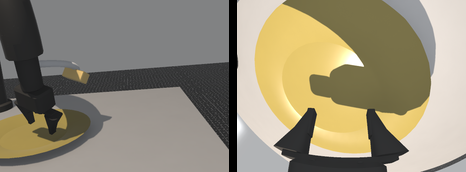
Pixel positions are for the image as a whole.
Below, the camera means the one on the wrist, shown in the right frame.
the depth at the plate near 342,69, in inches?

~4.4 in

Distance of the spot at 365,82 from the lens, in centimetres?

~11.3 cm

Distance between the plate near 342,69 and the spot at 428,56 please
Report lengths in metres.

~0.091 m

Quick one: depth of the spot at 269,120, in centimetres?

~22.7 cm

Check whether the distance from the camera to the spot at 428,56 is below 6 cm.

no

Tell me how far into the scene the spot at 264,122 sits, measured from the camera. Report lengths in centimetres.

~25.0 cm

